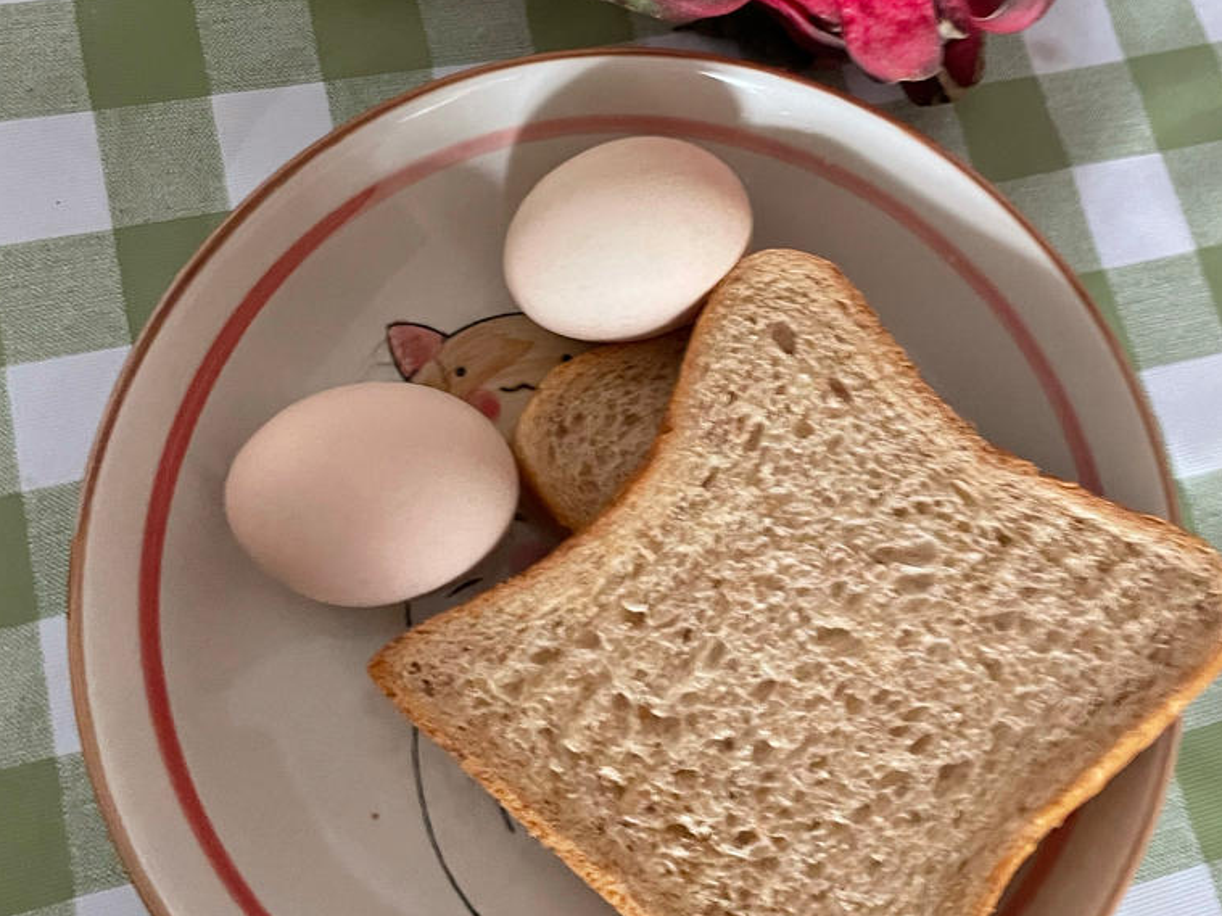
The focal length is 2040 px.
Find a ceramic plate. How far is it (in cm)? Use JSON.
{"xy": [335, 767], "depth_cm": 36.7}
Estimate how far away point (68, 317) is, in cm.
40.1
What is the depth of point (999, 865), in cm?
36.1
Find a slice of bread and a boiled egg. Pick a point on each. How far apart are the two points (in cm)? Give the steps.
Slice of bread: pixel (821, 684), depth ≈ 37.9 cm
Boiled egg: pixel (371, 493), depth ≈ 35.8 cm
Difference across the image ≈ 8.9 cm
Depth difference = 37.9 − 35.8 = 2.1 cm
Total distance = √(difference across the image² + depth difference²) = √(8.9² + 2.1²) = 9.1 cm
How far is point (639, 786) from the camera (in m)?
0.38
